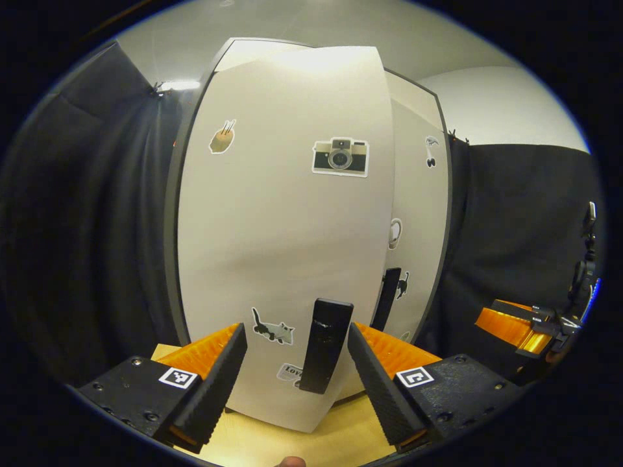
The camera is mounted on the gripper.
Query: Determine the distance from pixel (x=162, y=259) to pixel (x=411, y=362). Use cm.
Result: 90.9 cm
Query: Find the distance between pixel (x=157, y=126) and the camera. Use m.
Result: 0.592 m
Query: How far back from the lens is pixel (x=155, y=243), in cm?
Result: 67.9 cm
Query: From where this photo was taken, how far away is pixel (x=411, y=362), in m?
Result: 0.072 m
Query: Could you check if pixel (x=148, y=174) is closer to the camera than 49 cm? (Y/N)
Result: N
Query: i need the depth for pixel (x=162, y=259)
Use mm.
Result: 694 mm
